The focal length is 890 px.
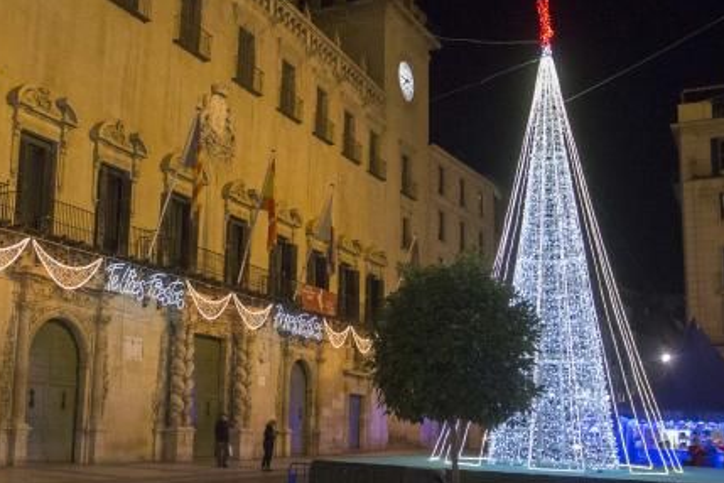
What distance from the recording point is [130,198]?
2490 cm

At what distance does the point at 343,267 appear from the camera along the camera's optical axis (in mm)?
37457

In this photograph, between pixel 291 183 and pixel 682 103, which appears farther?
pixel 682 103

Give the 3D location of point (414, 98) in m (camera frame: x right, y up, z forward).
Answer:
(2.37, 6.93, 44.65)

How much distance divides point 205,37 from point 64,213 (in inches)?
363

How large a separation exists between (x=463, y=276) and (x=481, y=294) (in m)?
0.35

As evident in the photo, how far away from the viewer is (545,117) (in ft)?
49.1

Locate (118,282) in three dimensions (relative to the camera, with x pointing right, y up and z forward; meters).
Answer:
(-6.56, -1.11, 23.26)

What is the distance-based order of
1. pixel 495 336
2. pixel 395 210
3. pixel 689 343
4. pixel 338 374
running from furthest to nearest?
pixel 395 210 > pixel 338 374 > pixel 689 343 > pixel 495 336

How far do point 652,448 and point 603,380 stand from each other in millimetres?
6367

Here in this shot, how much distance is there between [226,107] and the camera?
29.8m

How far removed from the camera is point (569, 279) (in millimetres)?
14280

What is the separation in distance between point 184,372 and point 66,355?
437 cm

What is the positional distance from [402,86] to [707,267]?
1572 cm

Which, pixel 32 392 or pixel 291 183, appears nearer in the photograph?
pixel 32 392

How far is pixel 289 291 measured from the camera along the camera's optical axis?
108 ft

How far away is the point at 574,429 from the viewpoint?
1393 centimetres

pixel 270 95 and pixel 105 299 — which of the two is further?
pixel 270 95

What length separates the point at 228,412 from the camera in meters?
28.0

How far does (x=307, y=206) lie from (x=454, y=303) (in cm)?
2426

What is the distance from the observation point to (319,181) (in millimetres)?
35972

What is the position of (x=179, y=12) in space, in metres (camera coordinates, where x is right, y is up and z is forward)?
(-5.78, 7.18, 27.72)

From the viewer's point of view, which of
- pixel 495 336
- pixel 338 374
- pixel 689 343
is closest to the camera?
pixel 495 336
